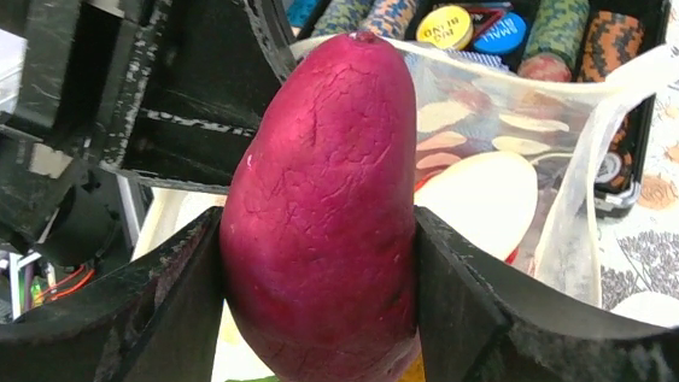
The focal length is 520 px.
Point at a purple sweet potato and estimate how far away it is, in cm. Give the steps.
Location: (317, 227)
Endpoints: (221, 224), (414, 222)
Size in pixels = √((414 - 221)² + (224 - 222)²) = 193 px
Physical size ≈ 4.3 cm
Distance from the camera = focal length · physical size / size in pixels = 520 · 4.3 / 193 = 11.6 cm
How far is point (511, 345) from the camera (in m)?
0.067
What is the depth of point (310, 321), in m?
0.114
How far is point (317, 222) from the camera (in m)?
0.106
